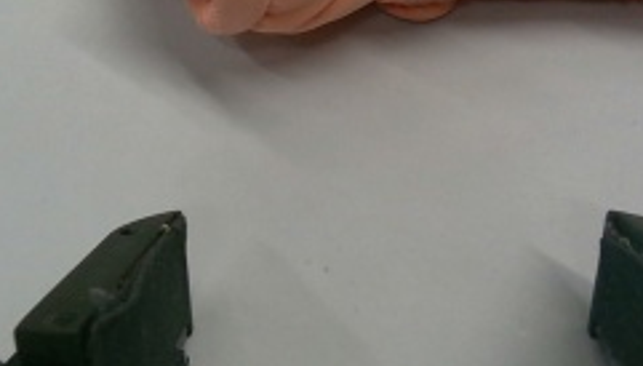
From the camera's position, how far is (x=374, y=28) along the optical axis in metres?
0.149

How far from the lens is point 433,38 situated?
14.7 centimetres

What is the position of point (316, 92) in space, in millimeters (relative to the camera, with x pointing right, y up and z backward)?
(-1, 21, -139)

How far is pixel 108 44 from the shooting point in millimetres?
149

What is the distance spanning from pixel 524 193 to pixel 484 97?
0.027 m

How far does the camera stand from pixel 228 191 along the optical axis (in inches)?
4.92

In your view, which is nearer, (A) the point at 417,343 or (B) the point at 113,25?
(A) the point at 417,343

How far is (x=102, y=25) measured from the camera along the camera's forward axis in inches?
6.00

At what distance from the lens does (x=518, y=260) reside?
0.382 feet

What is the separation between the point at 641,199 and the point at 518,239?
0.030 metres

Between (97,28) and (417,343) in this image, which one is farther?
(97,28)

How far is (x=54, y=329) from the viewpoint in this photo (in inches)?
2.40

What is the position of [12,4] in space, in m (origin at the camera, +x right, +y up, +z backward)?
(-0.081, 0.046, -0.157)

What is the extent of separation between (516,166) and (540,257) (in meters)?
0.022

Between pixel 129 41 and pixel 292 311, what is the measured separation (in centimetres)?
8.3

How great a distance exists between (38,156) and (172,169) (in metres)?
0.030

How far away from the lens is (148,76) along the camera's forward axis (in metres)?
0.142

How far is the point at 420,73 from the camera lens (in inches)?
5.63

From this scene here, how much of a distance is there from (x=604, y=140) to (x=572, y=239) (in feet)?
0.095

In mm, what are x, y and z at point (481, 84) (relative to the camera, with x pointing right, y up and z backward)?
(38, 23, -139)
